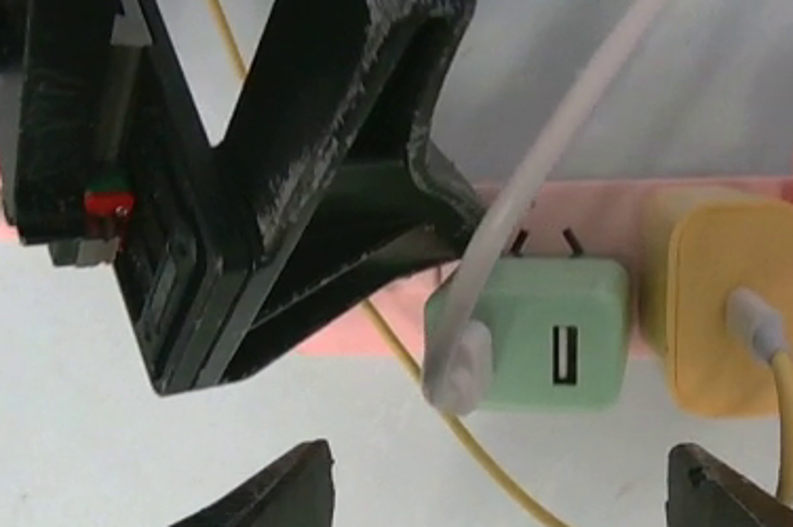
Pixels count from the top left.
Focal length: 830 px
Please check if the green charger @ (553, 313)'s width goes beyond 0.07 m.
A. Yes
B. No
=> B.
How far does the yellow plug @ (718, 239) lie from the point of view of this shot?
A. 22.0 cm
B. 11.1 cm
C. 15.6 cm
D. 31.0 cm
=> C.
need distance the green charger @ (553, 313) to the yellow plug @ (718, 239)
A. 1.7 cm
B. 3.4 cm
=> B.
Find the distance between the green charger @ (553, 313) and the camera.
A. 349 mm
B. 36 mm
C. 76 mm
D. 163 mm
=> D.
